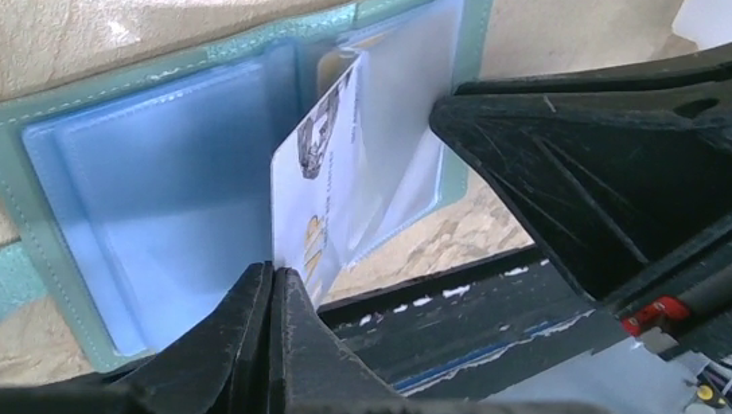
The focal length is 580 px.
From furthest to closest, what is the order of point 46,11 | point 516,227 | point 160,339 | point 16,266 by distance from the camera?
point 516,227, point 160,339, point 16,266, point 46,11

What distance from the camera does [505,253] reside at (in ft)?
1.026

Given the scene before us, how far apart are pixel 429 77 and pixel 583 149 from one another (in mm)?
54

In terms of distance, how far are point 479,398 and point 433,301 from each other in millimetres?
129

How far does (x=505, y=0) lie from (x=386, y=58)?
0.055m

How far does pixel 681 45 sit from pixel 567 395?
0.315 m

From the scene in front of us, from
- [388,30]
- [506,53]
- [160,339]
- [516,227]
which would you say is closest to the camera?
[388,30]

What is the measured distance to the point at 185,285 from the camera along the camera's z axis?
0.185 m

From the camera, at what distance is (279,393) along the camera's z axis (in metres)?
0.071

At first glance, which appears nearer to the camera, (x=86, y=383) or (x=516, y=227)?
(x=86, y=383)

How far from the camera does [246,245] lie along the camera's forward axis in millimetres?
191

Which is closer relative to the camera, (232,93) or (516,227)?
(232,93)

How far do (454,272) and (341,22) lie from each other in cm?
16.3

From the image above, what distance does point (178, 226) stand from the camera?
16.9 cm

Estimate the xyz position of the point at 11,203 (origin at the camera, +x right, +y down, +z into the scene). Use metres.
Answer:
(-0.090, -0.001, 0.138)

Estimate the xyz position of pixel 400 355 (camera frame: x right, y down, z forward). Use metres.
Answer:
(0.016, 0.075, 0.301)

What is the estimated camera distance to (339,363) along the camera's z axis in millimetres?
85

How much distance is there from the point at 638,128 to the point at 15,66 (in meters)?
0.152

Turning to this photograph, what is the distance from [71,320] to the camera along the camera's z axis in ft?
0.559

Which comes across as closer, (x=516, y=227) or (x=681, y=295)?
(x=681, y=295)

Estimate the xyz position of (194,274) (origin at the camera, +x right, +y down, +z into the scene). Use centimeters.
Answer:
(-5.6, 2.2, 18.4)

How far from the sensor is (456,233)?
272 mm

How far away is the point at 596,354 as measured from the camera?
0.483 m
